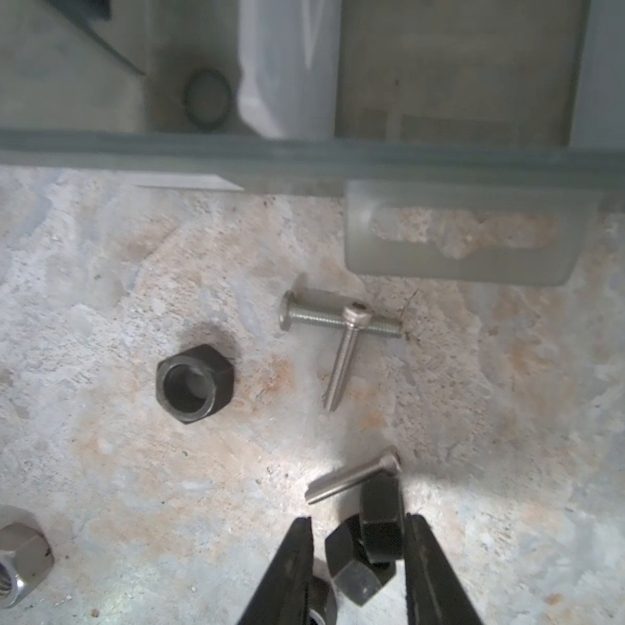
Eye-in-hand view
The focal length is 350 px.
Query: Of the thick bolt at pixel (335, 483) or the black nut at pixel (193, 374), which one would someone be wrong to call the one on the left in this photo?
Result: the thick bolt
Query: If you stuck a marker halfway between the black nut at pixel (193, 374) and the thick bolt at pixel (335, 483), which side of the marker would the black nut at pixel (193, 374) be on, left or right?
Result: left
